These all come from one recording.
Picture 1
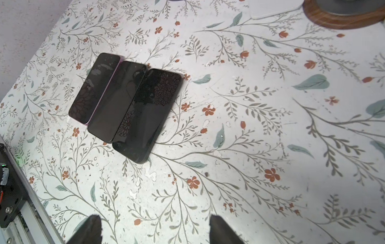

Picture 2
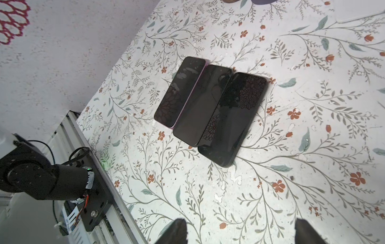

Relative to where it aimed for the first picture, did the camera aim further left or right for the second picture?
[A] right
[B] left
[B] left

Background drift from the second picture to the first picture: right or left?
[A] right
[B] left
[B] left

